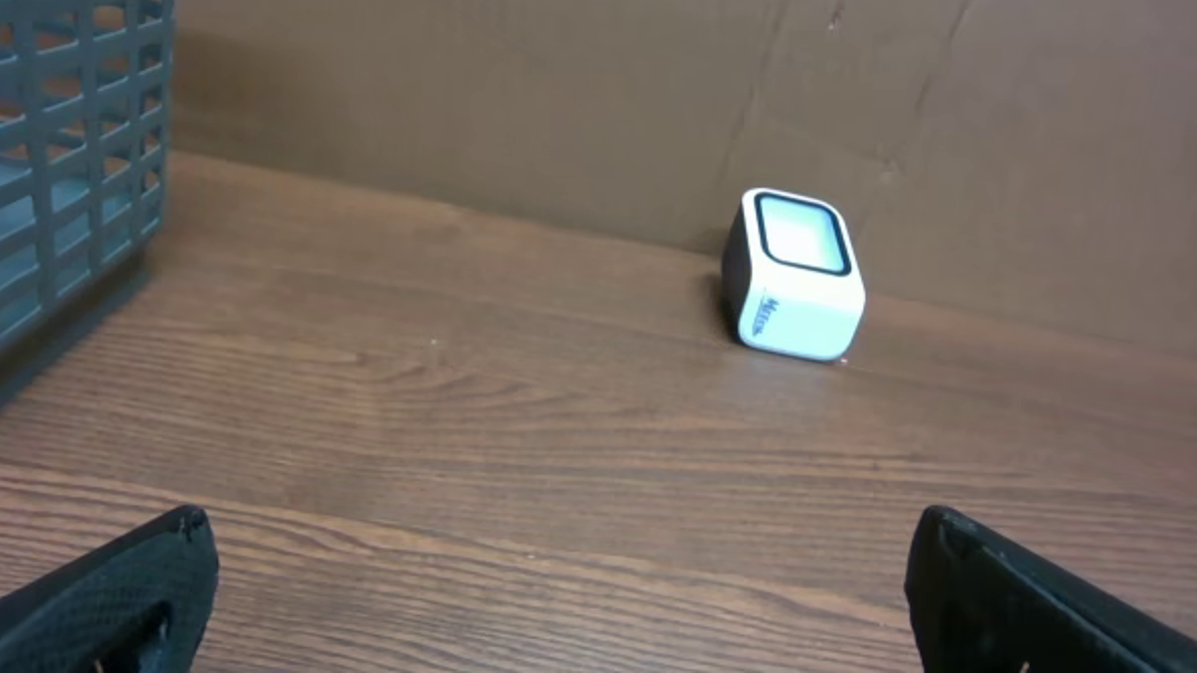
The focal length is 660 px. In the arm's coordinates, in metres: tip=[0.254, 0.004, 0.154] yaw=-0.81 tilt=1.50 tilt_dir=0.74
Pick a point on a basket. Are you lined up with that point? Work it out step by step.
Basket: at (27, 106)
Going straight down, the gripper lands: below the picture
Offset right in the picture ≈ -0.203 m
Offset up in the picture ≈ 0.192 m
Picture right, in the arm's axes = (cos(yaw), sin(yaw)) = (cos(-0.81), sin(-0.81)) = (0.689, -0.724)
Picture up, in the arm's axes = (-sin(yaw), cos(yaw)) = (0.724, 0.689)
Move = offset right * picture right + offset up * picture up = -0.203 * (0.689, -0.724) + 0.192 * (0.724, 0.689) = (-0.001, 0.279) m
Goal = tip + move = (0.254, 0.004) + (-0.001, 0.279) = (0.253, 0.283) m
Distance to move = sqrt((-0.001)^2 + 0.279^2) = 0.279 m
Lined up (within 0.02 m)? 0.279 >= 0.02, so no
